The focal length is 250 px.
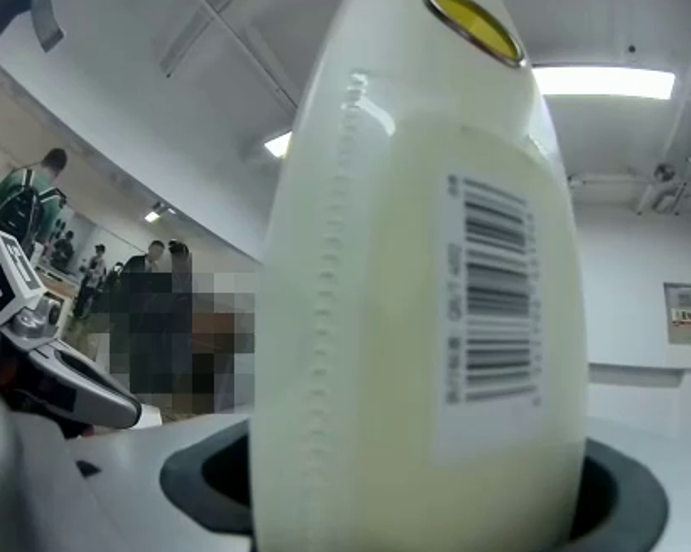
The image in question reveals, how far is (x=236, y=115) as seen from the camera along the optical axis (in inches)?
110.13

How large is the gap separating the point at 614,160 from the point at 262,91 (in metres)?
3.505

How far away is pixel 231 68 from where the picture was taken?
216.1cm

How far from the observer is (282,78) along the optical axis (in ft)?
6.952

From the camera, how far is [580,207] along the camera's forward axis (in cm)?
183.9

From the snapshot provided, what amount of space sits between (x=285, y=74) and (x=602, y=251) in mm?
3415

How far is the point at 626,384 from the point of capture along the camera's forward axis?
46.13 inches

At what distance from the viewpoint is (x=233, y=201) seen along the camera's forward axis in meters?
3.491

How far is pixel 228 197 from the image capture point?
3.419 meters

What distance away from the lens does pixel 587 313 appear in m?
1.504

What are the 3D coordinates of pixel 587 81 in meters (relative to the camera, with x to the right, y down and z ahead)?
(1.322, -1.171, 0.832)

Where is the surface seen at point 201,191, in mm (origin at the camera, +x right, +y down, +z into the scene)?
(-1868, -1070, 3081)

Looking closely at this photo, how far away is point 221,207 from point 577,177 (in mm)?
4091

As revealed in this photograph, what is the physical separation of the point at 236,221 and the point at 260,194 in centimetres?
58.6

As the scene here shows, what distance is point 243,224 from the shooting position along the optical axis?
3.694 meters

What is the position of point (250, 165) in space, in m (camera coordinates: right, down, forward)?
(-1.441, -1.608, 3.599)

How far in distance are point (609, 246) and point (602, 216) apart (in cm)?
35.9
